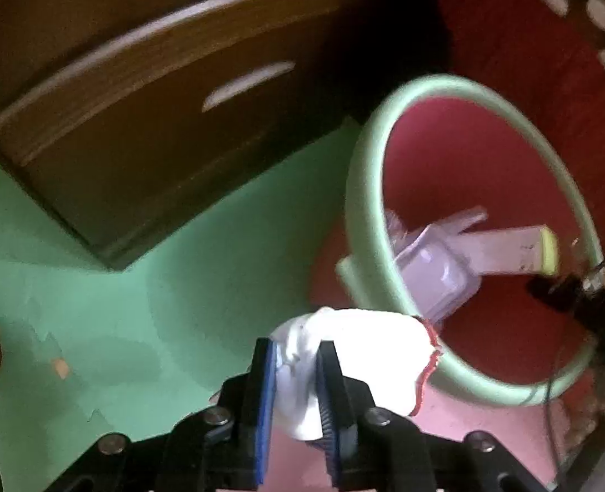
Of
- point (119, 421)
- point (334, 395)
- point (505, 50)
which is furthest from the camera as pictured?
point (119, 421)

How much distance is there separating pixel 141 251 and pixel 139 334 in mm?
103

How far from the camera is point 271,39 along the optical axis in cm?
25.0

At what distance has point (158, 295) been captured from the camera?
393 mm

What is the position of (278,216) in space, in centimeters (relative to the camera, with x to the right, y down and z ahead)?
(-3.2, -3.9, 45.6)

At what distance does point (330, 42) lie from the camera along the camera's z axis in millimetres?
308

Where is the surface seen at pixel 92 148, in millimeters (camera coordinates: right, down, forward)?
(-150, -71, 205)

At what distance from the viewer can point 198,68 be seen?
0.729 ft

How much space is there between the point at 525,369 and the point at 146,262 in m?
0.428

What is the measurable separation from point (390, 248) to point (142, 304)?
0.326 metres

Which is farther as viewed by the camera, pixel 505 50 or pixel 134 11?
pixel 505 50

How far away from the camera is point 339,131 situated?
52.0 cm

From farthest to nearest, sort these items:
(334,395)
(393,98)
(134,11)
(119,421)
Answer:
(119,421)
(393,98)
(134,11)
(334,395)

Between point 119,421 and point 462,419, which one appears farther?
point 462,419

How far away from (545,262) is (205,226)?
0.391m

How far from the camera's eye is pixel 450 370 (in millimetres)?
170

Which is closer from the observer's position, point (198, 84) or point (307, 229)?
point (198, 84)

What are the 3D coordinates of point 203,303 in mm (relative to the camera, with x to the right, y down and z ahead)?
(-121, 70, 402)

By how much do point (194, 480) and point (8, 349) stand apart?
476mm

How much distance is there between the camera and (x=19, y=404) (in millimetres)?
303

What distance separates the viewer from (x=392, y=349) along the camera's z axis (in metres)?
0.143

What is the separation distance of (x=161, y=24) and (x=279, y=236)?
1.029 ft

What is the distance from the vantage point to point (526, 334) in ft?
0.824
